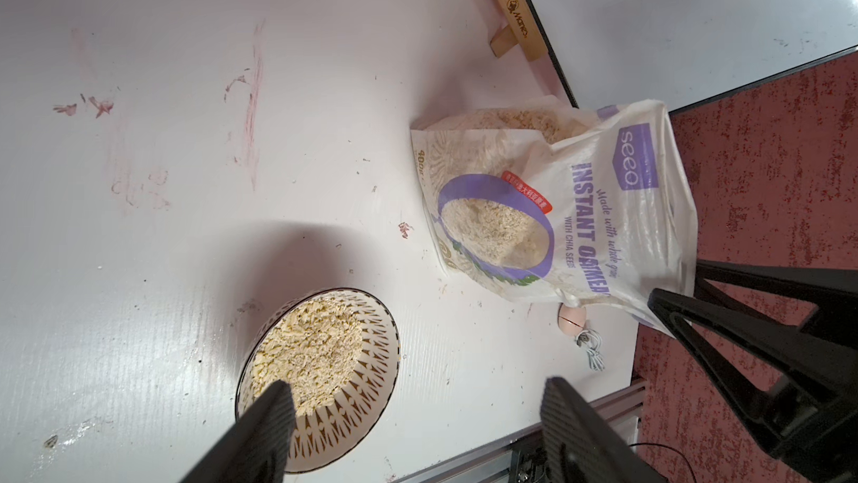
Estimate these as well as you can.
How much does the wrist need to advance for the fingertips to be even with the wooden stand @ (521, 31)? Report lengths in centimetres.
roughly 30.9 cm
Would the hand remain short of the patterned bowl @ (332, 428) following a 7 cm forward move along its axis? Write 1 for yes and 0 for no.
1
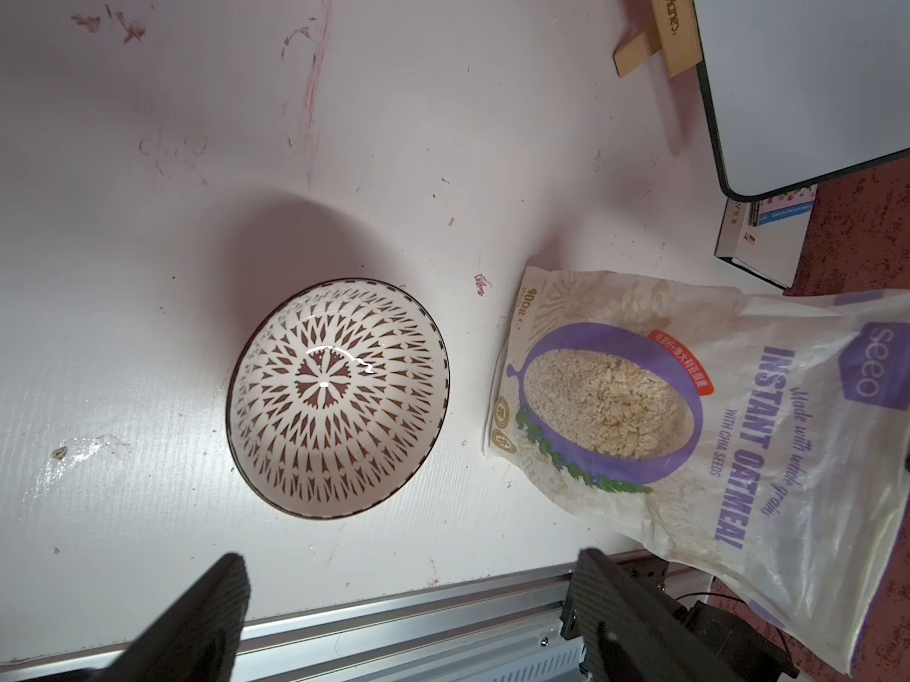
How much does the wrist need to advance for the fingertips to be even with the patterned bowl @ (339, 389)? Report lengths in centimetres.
roughly 13.8 cm
